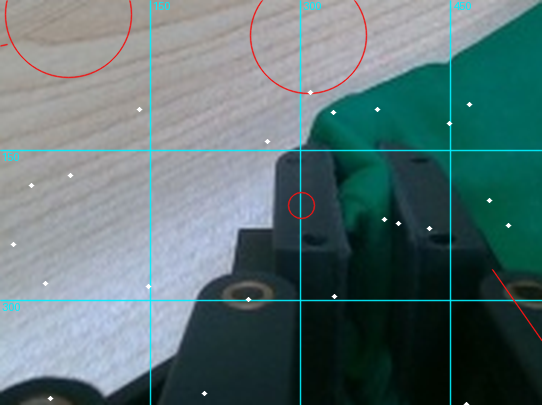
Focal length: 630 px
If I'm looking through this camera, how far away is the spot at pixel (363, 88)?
~131 mm
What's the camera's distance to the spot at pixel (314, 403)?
~85 mm
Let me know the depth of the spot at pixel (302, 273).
~80 mm
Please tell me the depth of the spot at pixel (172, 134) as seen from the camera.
~129 mm
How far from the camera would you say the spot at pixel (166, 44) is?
~135 mm
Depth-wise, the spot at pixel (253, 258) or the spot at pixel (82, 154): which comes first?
the spot at pixel (253, 258)
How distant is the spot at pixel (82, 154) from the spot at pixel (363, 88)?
~59 mm
